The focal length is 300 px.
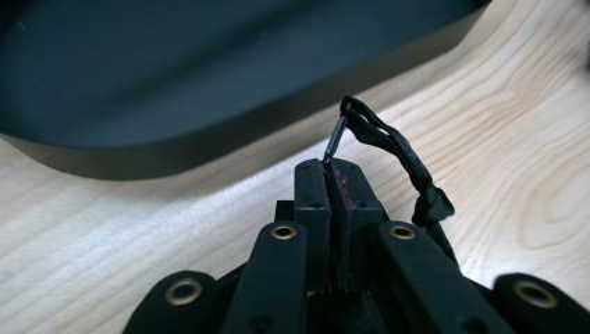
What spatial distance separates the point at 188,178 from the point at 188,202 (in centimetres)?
1.1

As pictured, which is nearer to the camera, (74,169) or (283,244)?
(283,244)

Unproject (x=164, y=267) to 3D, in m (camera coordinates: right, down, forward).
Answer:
(-0.050, 0.038, 0.115)

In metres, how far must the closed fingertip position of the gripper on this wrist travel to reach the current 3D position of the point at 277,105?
0.038

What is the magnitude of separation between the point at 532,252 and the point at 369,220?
0.106 metres

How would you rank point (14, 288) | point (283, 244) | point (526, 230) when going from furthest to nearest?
1. point (526, 230)
2. point (14, 288)
3. point (283, 244)

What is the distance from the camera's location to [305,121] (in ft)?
0.492

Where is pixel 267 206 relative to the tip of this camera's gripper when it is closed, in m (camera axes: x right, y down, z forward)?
(-0.021, 0.009, 0.016)

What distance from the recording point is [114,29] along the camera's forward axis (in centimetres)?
15.9

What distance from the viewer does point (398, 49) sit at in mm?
139

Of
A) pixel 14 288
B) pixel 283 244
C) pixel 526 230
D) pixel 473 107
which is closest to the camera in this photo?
pixel 283 244

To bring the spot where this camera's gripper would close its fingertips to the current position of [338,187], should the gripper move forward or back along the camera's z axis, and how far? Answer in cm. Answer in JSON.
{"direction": "back", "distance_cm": 2.4}

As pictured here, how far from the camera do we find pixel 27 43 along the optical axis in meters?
0.149

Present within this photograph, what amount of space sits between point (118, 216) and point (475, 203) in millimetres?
157

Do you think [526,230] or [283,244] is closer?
[283,244]

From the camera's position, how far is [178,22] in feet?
0.545

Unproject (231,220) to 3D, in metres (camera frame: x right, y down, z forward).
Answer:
(-0.026, 0.022, 0.126)

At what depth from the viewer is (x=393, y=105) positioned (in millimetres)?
161

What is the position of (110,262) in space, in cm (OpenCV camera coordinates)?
(-7.0, 3.6, 11.4)

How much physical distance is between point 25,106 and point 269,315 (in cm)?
15.5

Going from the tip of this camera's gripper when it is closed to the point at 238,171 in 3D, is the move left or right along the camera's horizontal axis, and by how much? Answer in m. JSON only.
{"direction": "left", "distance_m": 0.035}

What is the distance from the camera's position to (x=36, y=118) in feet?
0.438

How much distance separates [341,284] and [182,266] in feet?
0.212

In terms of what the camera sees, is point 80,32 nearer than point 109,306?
No

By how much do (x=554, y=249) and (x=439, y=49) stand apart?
0.114 m

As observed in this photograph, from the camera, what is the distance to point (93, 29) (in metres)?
0.158

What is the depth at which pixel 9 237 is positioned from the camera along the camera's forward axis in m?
0.113
